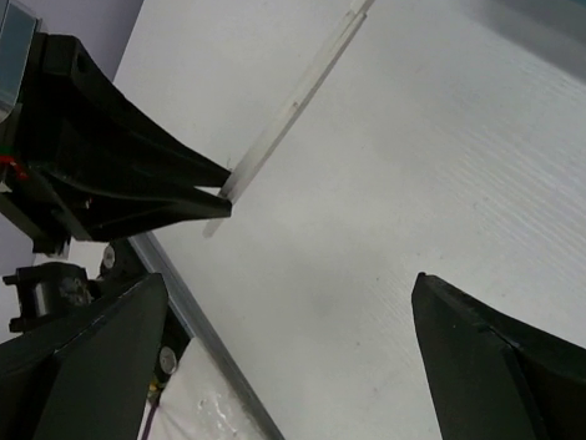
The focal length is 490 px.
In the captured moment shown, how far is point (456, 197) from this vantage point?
0.332 m

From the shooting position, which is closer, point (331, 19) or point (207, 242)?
point (331, 19)

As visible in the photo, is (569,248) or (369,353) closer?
(569,248)

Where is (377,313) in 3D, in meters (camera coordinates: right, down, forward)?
(0.063, 0.070, 0.370)

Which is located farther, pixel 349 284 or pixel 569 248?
pixel 349 284

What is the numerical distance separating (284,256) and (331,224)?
5.7 cm

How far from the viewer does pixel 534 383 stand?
0.243 ft

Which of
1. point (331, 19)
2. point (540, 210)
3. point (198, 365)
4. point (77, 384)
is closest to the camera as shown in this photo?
point (77, 384)

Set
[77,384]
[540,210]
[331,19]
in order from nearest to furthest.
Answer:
[77,384] → [540,210] → [331,19]

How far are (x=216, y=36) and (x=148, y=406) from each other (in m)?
0.423

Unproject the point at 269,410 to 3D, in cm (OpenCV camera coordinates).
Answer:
(-2.1, 17.0, 43.9)

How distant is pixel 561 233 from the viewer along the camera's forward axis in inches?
11.35

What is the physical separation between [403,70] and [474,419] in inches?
12.14

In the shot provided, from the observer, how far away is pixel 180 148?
260mm

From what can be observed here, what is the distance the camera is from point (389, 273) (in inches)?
14.32

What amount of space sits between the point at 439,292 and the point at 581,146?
0.708 ft

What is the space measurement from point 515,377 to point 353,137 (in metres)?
0.324

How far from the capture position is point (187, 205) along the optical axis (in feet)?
0.846

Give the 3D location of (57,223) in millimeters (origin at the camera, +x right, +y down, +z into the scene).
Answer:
(-118, 2, 245)

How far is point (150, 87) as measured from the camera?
23.61 inches

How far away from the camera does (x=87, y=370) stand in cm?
9.4

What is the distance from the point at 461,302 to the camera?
0.113 metres

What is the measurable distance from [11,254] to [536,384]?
86.8 centimetres
